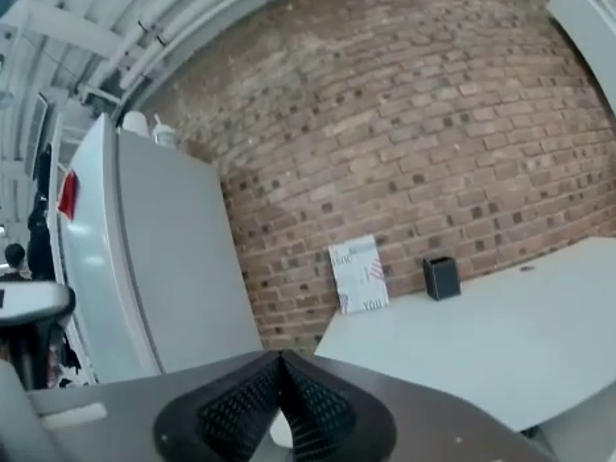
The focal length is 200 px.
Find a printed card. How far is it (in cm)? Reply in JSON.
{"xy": [359, 275], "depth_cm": 67.7}
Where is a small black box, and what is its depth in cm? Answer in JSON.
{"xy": [441, 277], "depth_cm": 51.0}
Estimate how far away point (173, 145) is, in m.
0.680
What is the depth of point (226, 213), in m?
0.870
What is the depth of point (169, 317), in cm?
49.0
